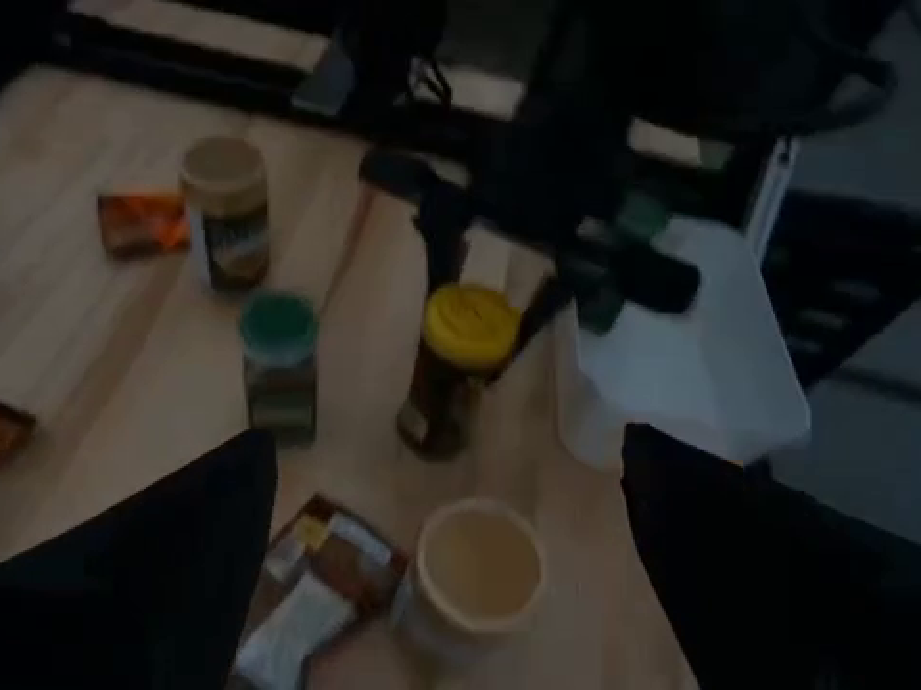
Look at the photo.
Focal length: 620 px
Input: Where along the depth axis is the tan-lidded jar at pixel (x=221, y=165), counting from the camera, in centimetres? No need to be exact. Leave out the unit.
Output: 41
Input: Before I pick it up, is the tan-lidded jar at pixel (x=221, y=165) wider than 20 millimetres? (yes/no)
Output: yes
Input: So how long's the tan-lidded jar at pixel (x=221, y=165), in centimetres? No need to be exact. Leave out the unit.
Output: 11
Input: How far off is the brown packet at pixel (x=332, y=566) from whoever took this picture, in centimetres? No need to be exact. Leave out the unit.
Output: 36
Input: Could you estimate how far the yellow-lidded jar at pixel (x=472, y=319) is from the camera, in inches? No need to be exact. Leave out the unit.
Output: 12
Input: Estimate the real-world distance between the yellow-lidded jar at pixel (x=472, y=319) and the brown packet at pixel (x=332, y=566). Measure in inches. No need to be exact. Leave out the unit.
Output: 6
